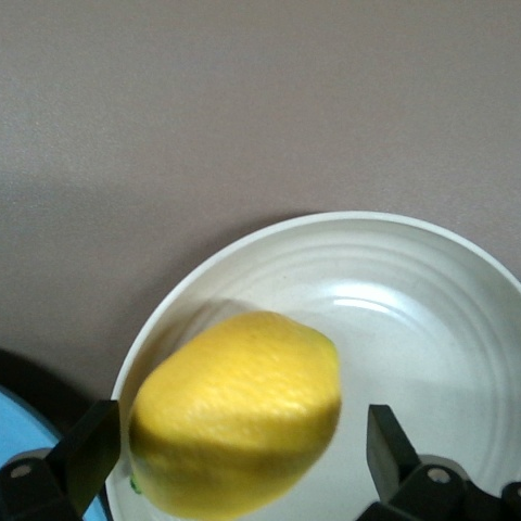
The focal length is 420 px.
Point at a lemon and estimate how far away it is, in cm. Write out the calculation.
Position in the image: (236, 411)
Edges: (151, 500), (319, 332)
Size in pixels = sqrt((319 - 151)^2 + (500 - 332)^2) = 238 px
Actual size: about 7.6 cm
Depth = focal length * actual size / size in pixels = 420 * 7.6 / 238 = 13.4 cm
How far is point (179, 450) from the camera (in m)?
0.125
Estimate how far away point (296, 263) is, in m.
0.173
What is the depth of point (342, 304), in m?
0.181
